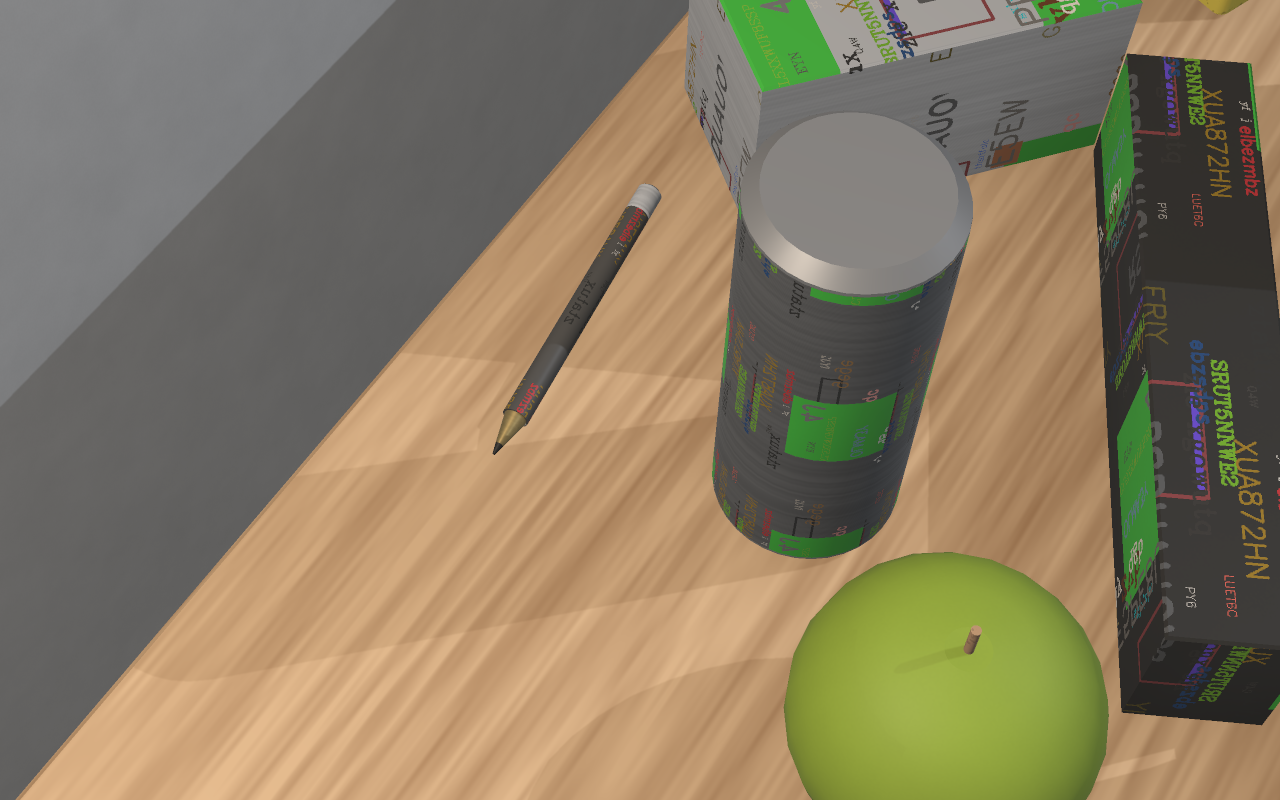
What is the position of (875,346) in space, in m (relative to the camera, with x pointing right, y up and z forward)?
(0.054, 0.012, 0.433)

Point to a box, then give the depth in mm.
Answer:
(1191, 390), 502 mm

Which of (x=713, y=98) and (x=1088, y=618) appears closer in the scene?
(x=1088, y=618)

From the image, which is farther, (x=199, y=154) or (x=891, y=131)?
(x=199, y=154)

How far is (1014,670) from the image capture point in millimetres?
432

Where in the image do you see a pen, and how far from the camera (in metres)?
(577, 313), 0.560 metres

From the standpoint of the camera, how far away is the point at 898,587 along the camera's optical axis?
448 millimetres

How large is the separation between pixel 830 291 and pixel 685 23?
0.242 meters

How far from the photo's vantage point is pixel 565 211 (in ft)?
1.935

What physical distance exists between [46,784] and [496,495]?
142 millimetres

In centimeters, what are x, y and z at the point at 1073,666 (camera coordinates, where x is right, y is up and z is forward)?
(10.1, -6.2, 43.9)

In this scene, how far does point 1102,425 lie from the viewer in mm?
551

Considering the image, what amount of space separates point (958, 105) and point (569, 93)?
0.757 m

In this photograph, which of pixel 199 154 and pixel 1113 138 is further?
pixel 199 154

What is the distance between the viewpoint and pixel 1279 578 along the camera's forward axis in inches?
18.61

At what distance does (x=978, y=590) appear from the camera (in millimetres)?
444

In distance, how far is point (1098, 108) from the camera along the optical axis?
591 millimetres

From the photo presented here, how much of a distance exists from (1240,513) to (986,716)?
10.3 cm

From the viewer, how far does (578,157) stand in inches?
23.68
